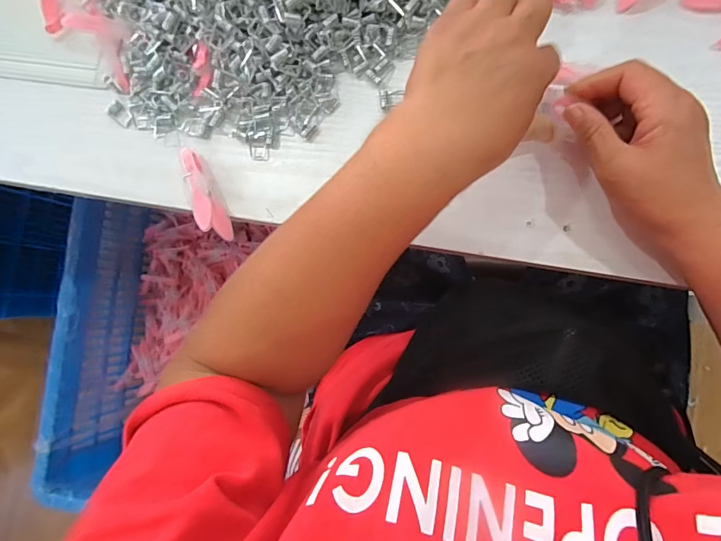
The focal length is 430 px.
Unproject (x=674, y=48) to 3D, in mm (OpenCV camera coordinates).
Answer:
(231, -163, 299)

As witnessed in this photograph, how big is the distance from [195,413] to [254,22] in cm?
28.2

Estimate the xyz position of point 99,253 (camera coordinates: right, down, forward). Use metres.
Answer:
(-0.460, -0.030, 0.817)

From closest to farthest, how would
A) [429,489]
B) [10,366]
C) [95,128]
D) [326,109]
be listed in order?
[429,489], [326,109], [95,128], [10,366]

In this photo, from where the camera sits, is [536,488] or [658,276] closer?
[536,488]

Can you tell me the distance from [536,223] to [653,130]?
3.76 inches

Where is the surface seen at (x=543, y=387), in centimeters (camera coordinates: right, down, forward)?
(14.0, 8.9, 31.9)

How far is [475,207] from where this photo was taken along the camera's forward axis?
32.5 centimetres

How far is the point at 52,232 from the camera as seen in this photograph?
1.039 metres

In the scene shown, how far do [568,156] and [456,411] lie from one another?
204 mm

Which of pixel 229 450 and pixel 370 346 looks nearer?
pixel 229 450

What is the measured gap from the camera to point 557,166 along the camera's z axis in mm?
313

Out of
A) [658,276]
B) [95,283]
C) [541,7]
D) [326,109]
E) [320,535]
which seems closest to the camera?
[320,535]

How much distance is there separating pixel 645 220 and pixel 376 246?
169 millimetres

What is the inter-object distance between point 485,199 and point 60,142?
0.371 m

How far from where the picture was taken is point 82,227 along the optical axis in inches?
30.65

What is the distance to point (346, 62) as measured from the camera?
35.1cm

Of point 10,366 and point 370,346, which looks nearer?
point 370,346

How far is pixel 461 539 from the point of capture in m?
0.204

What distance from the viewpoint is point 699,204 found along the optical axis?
0.239m

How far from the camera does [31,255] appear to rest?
3.342 feet

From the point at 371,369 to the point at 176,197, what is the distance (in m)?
0.229

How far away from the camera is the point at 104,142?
395 mm
